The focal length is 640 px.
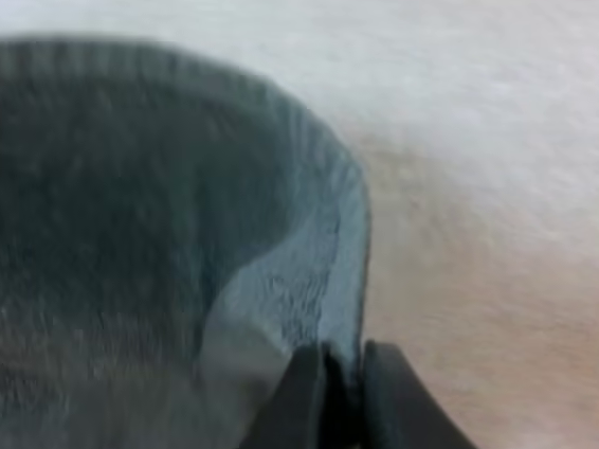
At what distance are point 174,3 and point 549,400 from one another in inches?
13.87

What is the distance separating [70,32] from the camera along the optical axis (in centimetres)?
46.5

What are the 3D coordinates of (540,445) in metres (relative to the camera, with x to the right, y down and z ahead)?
(0.131, 0.120, 0.348)

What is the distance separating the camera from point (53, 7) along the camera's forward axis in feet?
1.54

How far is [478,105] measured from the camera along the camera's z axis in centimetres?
40.2

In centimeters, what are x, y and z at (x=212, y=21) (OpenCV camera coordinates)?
(-5.9, -13.8, 44.6)

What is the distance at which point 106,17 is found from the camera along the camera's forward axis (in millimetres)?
459

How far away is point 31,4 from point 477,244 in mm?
355

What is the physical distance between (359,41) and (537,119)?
0.401ft

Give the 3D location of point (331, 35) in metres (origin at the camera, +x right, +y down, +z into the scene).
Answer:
(0.021, -0.124, 0.426)

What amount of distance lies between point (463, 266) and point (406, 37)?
0.499 ft

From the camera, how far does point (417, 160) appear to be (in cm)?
40.0

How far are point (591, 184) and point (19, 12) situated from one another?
407 mm

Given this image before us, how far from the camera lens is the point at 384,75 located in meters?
0.41

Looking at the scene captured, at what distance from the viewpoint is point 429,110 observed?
0.41 meters

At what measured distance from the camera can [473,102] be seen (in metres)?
0.40

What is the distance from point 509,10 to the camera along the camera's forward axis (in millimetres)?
414

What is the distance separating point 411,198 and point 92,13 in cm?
25.9
